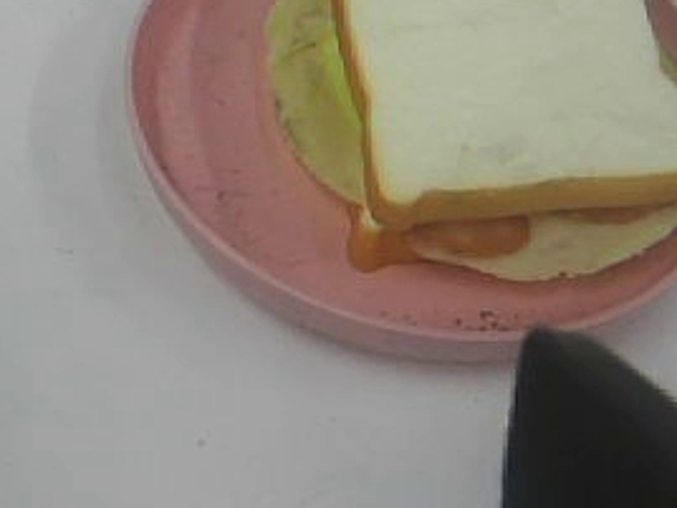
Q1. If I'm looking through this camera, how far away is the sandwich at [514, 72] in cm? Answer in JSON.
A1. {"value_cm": 42}

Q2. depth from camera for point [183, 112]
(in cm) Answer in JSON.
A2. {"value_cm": 45}

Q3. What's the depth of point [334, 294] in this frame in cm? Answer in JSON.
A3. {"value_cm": 42}

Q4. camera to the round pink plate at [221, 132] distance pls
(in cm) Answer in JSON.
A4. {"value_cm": 45}

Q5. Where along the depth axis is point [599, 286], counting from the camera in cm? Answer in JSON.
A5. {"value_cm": 42}

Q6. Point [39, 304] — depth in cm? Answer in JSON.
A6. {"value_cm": 41}

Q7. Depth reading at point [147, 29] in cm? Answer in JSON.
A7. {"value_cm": 45}

